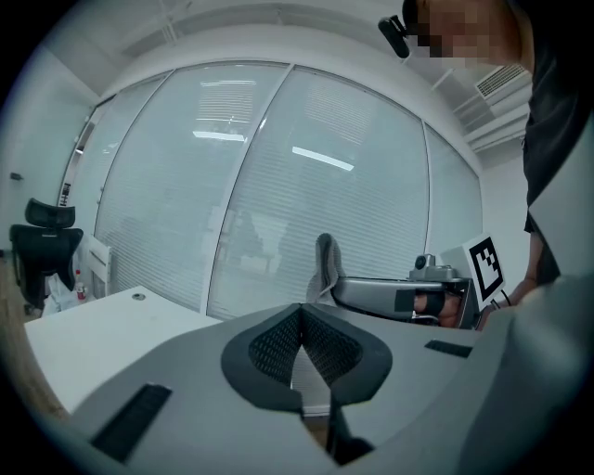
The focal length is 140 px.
Report the point-to-point distance between the spot at pixel 225,291 and the spot at pixel 225,145. I need it in millimeters. Number only. -> 668
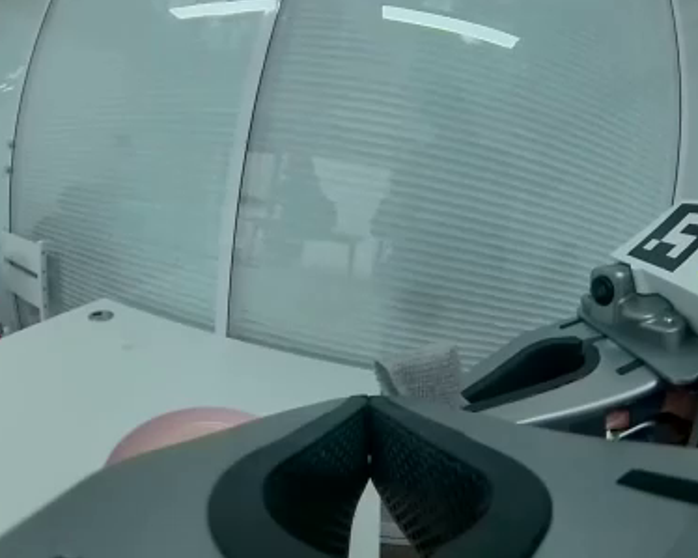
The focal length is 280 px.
Report the point-to-point distance between the cloth located at 420,377 and the spot at pixel 342,269. I need it in millimeters. Number only. -> 483
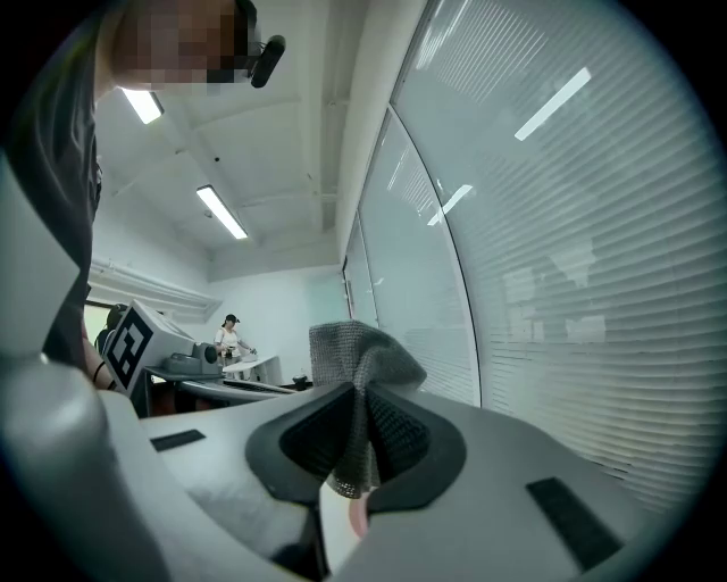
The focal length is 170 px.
Report the point-to-point distance between the spot at pixel 393,318 and the grey cloth located at 354,370. I need it in millimeters. Number only. -> 1115
